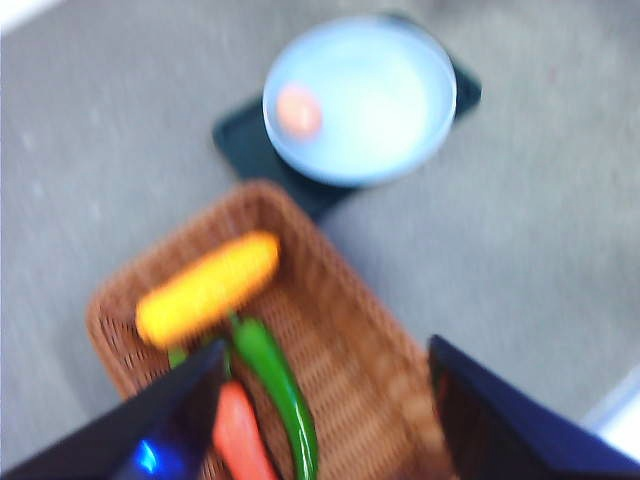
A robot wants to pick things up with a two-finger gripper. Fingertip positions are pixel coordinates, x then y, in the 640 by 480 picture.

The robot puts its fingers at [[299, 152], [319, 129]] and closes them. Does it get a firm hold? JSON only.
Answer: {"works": false, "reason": "too_narrow"}

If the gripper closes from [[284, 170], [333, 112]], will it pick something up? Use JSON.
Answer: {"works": true}

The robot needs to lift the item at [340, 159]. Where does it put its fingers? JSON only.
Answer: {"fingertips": [[259, 112], [330, 106]]}

